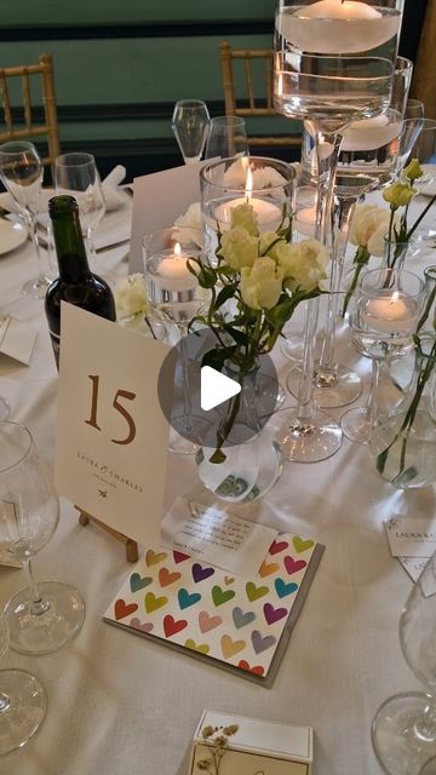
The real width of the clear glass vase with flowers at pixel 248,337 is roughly 7.8 centimetres.
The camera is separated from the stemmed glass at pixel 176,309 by 103.1 centimetres.
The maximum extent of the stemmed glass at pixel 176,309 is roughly 24.1 centimetres.
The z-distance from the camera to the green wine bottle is 105.3 centimetres.
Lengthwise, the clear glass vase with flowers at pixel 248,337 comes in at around 27.9 centimetres.
